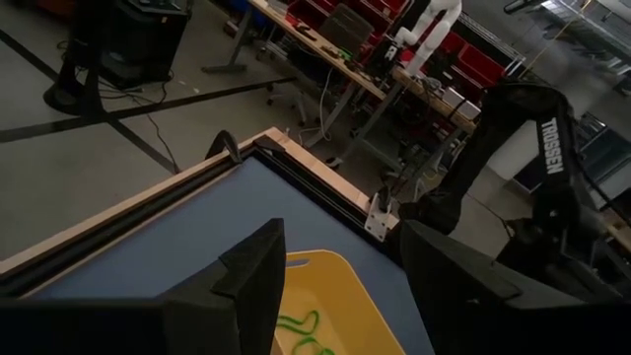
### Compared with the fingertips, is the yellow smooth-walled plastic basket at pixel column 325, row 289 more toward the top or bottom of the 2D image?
bottom

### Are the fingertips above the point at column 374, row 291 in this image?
yes

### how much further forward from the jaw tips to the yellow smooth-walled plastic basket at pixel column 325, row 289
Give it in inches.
11.2 inches

